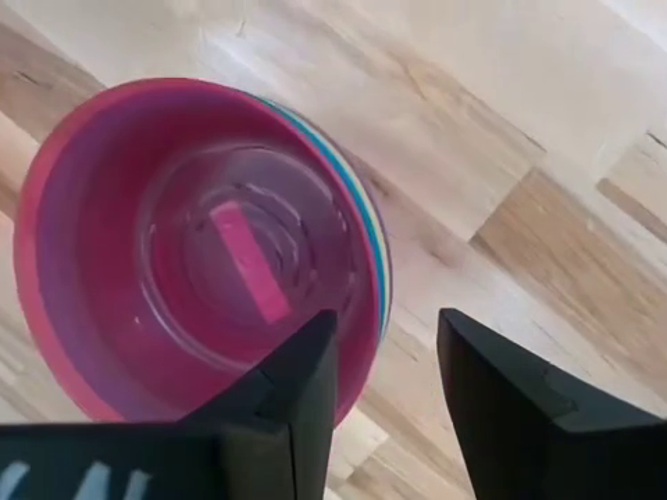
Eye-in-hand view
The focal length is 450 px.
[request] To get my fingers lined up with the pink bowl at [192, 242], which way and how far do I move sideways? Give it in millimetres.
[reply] 72 millimeters to the left.
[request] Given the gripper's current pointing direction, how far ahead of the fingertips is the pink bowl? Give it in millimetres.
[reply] Around 71 millimeters.
